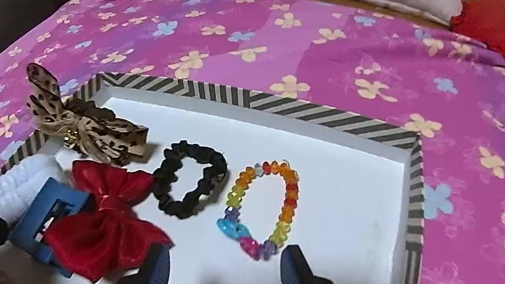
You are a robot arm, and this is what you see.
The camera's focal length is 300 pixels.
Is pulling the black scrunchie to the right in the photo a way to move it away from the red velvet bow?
yes
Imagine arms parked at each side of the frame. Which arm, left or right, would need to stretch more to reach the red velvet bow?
right
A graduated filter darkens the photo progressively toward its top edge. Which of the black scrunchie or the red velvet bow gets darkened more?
the black scrunchie
